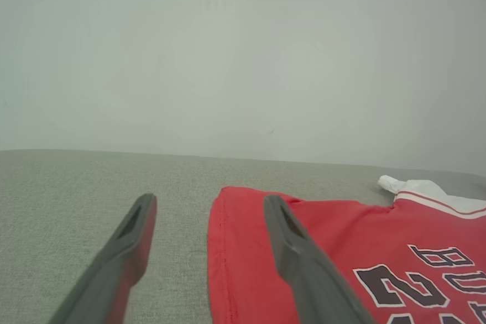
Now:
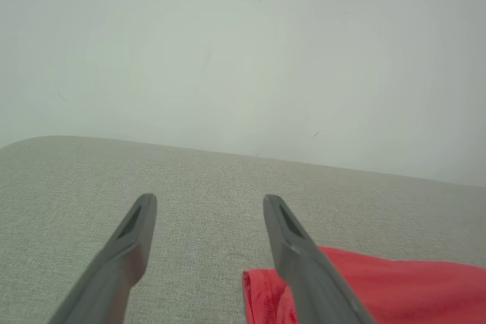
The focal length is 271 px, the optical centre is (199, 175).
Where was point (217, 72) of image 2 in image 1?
[173, 77]
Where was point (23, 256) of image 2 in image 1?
out of view
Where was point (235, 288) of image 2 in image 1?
[196, 283]
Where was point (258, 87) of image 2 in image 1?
[213, 90]
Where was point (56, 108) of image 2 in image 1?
[9, 121]
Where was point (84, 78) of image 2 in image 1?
[37, 89]
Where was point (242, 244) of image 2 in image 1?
[202, 241]
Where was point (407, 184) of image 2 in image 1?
[354, 172]
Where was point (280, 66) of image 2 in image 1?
[232, 69]
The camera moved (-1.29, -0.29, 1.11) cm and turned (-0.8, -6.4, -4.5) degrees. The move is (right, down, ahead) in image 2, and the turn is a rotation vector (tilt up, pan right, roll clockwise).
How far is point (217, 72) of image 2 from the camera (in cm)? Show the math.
Same point in image 1: (173, 77)
Lens distortion: small
With the camera's turn undone = (173, 77) rotated by (0.8, 6.4, 4.5) degrees = (211, 72)
Shift in x = 211 − 217 = -6 px, too small to triangulate
Estimated depth ≈ 55.8 cm
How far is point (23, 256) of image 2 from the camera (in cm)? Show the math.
Same point in image 1: out of view, so can't triangulate
Estimated depth ≈ 23.2 cm
